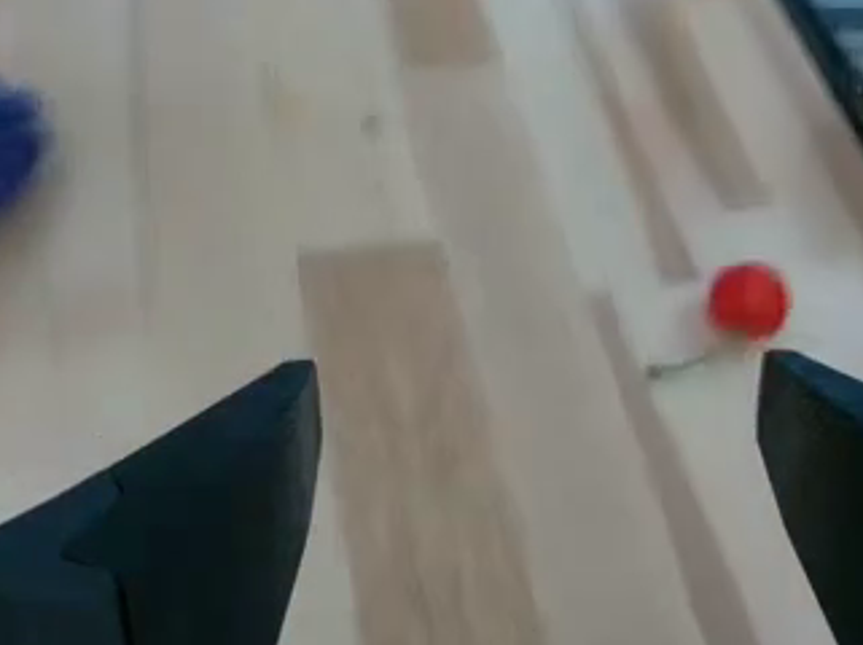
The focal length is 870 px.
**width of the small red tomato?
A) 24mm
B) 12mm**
A) 24mm

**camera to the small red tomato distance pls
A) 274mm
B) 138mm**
A) 274mm

